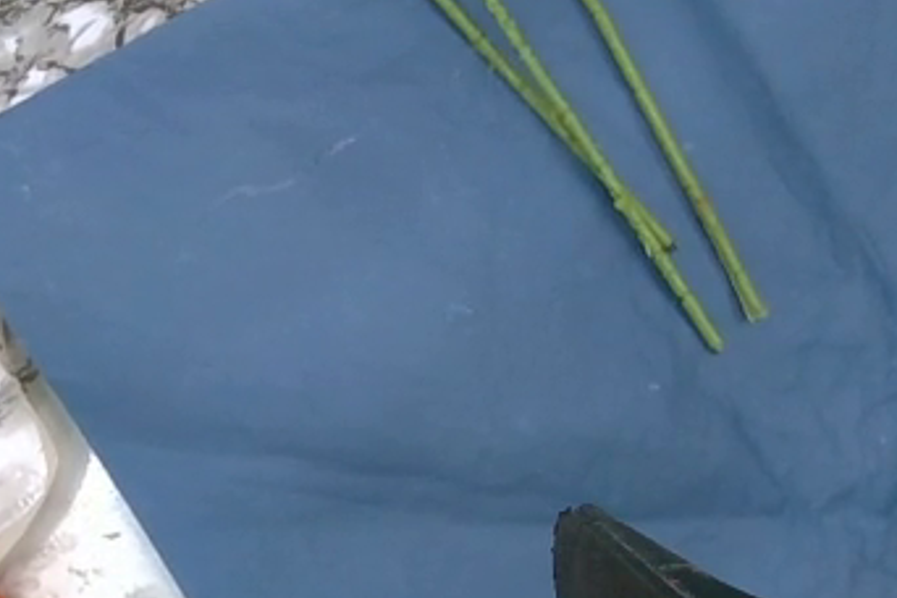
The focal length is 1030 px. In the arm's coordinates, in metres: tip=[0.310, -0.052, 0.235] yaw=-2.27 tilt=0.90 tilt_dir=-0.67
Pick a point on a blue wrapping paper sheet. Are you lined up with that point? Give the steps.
Blue wrapping paper sheet: pixel (355, 334)
Going straight down, the gripper lands at: (312, 464)
Offset right in the picture ≈ 0.015 m
Offset up in the picture ≈ 0.046 m
Picture right, in the arm's axes = (cos(yaw), sin(yaw)) = (cos(-2.27), sin(-2.27)) = (-0.644, -0.765)
Picture up, in the arm's axes = (-sin(yaw), cos(yaw)) = (0.765, -0.644)
Move = offset right × picture right + offset up × picture up = 0.015 × (-0.644, -0.765) + 0.046 × (0.765, -0.644) = (0.026, -0.041) m
Target = tip + move = (0.310, -0.052) + (0.026, -0.041) = (0.336, -0.093) m
Length of the move = √(0.026² + (-0.041)²) = 0.049 m
Lined up (within 0.02 m)? 0.049 ≥ 0.02, so no
